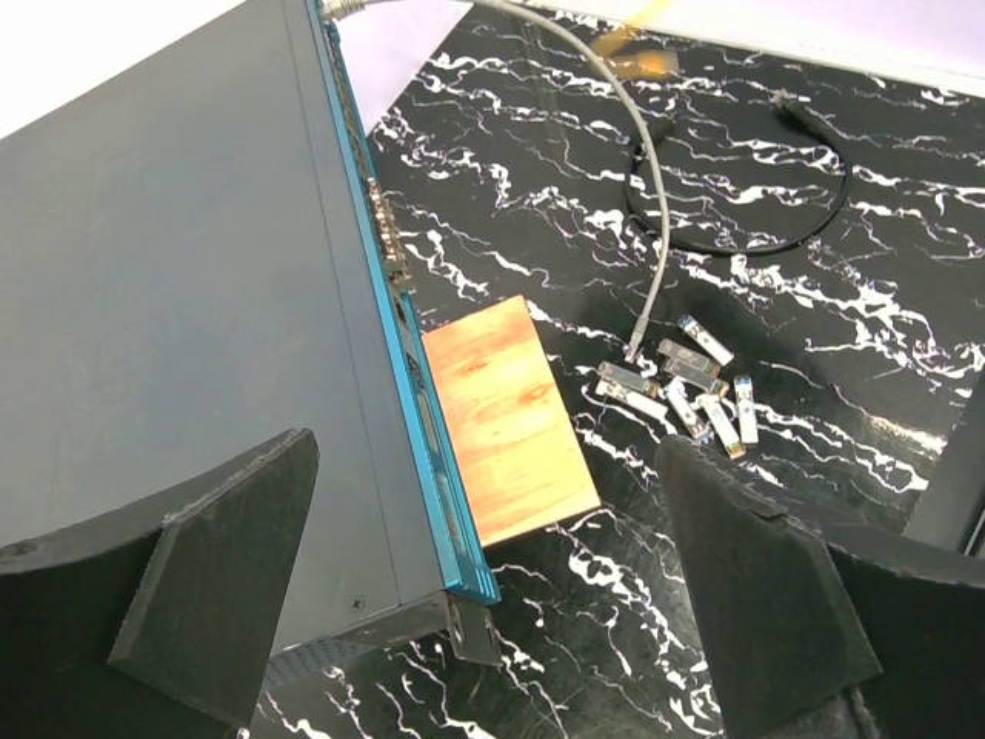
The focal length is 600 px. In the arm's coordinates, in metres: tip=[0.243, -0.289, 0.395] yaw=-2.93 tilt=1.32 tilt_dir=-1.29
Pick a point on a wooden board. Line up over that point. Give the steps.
Wooden board: pixel (525, 473)
Where the gripper would land: (617, 598)
Gap right in the image: about -0.071 m
Gap up in the image: about 0.104 m
Image right, in the arm's axes = (cos(yaw), sin(yaw)) = (cos(-2.93), sin(-2.93)) = (-0.978, -0.210)
Image up, in the arm's axes = (-sin(yaw), cos(yaw)) = (0.210, -0.978)
Move = gap right * image right + gap up * image up = -0.071 * (-0.978, -0.210) + 0.104 * (0.210, -0.978) = (0.091, -0.087) m
Target = tip + move = (0.243, -0.289) + (0.091, -0.087) = (0.334, -0.376) m
Length of the move = sqrt(0.091^2 + (-0.087)^2) = 0.126 m
Lined up before moving (within 0.02 m)? 0.126 >= 0.02, so no
